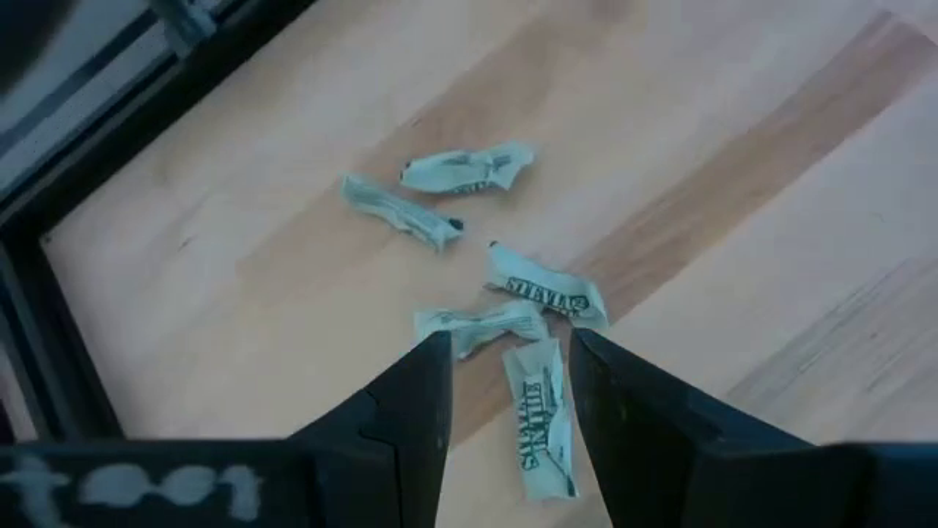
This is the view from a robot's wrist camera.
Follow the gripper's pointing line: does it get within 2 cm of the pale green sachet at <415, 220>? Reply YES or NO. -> NO.
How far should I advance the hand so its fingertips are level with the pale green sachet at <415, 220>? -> 10.1 cm.
